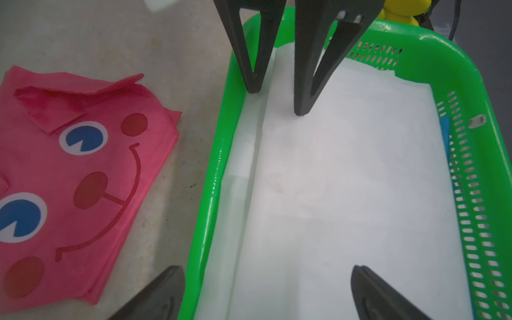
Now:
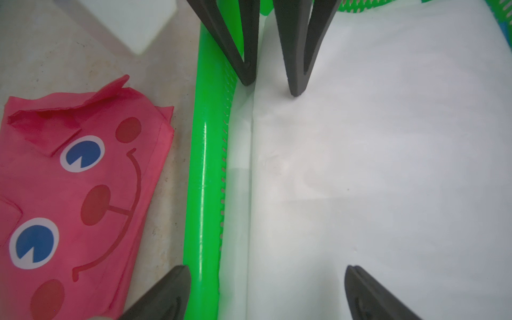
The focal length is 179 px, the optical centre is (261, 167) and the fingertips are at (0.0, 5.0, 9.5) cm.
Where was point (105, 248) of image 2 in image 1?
[94, 233]
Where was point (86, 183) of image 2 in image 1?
[83, 167]
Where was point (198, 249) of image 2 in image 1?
[200, 250]
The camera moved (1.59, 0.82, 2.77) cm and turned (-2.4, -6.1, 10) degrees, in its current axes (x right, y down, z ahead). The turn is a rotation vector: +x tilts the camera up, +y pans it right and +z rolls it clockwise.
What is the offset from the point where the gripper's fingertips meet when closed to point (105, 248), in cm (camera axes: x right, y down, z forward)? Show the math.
Same point in image 1: (94, 233)
Lens distortion: small
With the camera's turn undone = (94, 233) rotated by (2.4, 6.1, -10) degrees = (140, 243)
Shift in x = 140 - 105 = 35 px
Pixels from centre = 140 - 261 = -121 px
Depth = (focal length × move right - pixels from centre × move ahead) / shift = (179 × 1.59 - (-121) × 2.77) / 35 = (284.61 - (-335.17)) / 35 = 619.78 / 35 = 17.7 cm
Right of the camera ≈ -15.4 cm
Down from the camera ≈ 7.5 cm
From the fingertips = (right, down, depth) - fingertips = (-15.4, 7.5, 17.7) - (0.0, 5.0, 9.5) = (-15.4, 2.5, 8.2) cm
Between the fingers? no
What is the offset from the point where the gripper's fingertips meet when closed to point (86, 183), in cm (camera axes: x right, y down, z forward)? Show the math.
Same point in image 1: (83, 167)
Lens distortion: small
With the camera's turn undone = (83, 167) rotated by (2.4, 6.1, -10) degrees = (119, 186)
Shift in x = 119 - 86 = 33 px
Pixels from centre = 119 - 261 = -142 px
Depth = (focal length × move right - pixels from centre × move ahead) / shift = (179 × 1.59 - (-142) × 2.77) / 33 = (284.61 - (-393.34)) / 33 = 677.95 / 33 = 20.5 cm
Right of the camera = (x - centre x) × depth / focal length = (86 - 261) × 20.5 / 179 = -20.0 cm
Down from the camera = (y - centre y) × depth / focal length = (183 - 167) × 20.5 / 179 = 1.8 cm
From the fingertips = (right, down, depth) - fingertips = (-20.0, 1.8, 20.5) - (0.0, 5.0, 9.5) = (-20.0, -3.2, 11.0) cm
Between the fingers? no
